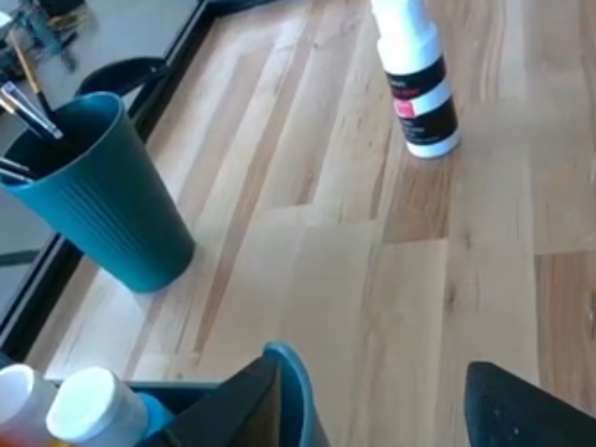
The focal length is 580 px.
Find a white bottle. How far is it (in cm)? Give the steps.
Location: (410, 47)
Edges: (387, 76), (442, 64)
Apparent span = sqrt((442 - 387)^2 + (76 - 64)^2) = 56 px
Actual span: about 3.0 cm
Depth = focal length * actual span / apparent span = 580 * 3.0 / 56 = 31.1 cm
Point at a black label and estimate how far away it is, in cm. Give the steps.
Location: (417, 83)
Edges: (392, 89), (443, 73)
Apparent span = sqrt((443 - 392)^2 + (89 - 73)^2) = 53 px
Actual span: about 3.0 cm
Depth = focal length * actual span / apparent span = 580 * 3.0 / 53 = 32.8 cm
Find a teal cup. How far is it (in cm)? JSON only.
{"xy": [97, 194], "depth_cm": 31.3}
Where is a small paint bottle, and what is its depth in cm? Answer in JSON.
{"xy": [106, 417], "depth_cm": 18.8}
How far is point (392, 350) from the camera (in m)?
0.286
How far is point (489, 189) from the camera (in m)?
0.331
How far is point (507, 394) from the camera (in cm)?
8.8
